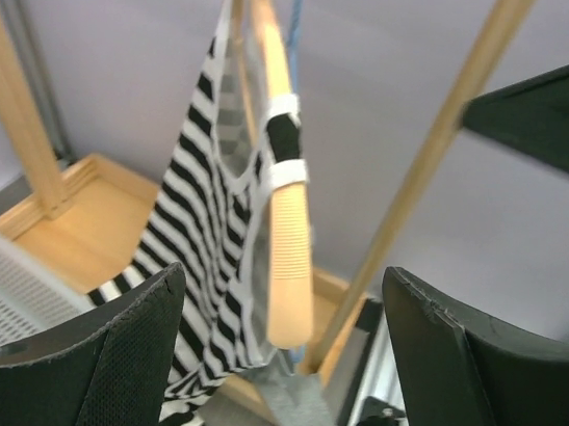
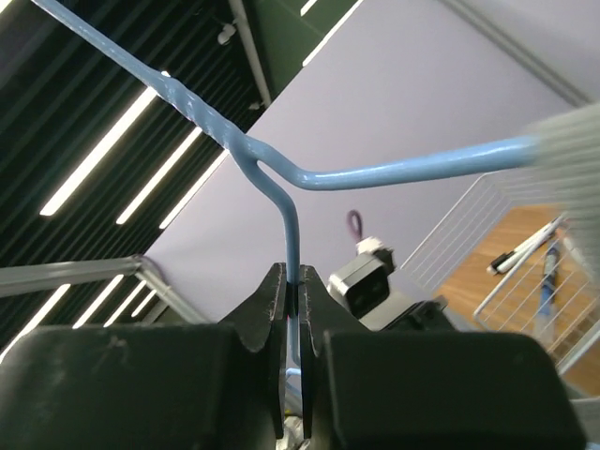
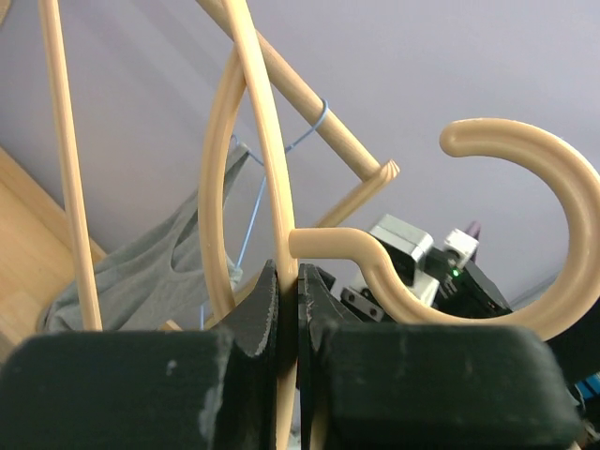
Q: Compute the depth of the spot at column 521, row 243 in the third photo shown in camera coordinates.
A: approximately 60.9 centimetres
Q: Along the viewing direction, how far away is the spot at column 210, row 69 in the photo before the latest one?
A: approximately 278.5 centimetres
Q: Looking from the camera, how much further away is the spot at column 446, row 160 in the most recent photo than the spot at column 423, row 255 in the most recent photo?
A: approximately 34.3 centimetres
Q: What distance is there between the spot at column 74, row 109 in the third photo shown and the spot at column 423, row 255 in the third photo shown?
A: approximately 72.3 centimetres
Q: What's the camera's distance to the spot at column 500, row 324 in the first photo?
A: approximately 9.0 centimetres
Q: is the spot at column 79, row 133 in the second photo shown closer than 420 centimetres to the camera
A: yes
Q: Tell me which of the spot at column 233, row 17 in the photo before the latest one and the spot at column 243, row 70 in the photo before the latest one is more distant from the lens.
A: the spot at column 243, row 70 in the photo before the latest one
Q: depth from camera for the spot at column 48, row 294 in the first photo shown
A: approximately 55.4 centimetres
